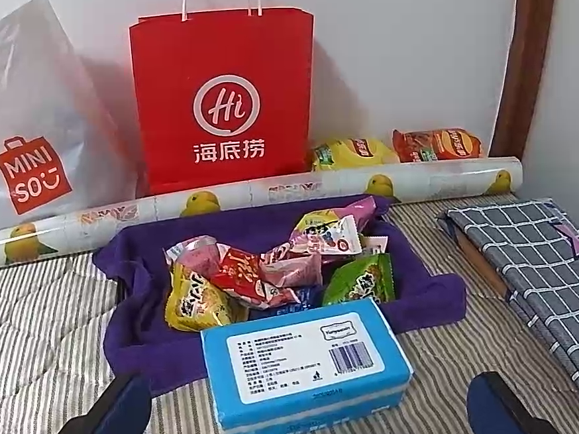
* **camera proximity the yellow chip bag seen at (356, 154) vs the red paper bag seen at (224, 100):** the red paper bag
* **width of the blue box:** 9.8cm
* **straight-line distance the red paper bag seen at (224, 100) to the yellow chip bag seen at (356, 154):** 24.2cm
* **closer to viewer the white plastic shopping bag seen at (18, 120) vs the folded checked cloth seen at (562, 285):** the white plastic shopping bag
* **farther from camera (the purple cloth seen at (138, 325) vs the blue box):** the purple cloth
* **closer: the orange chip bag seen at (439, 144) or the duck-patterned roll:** the duck-patterned roll
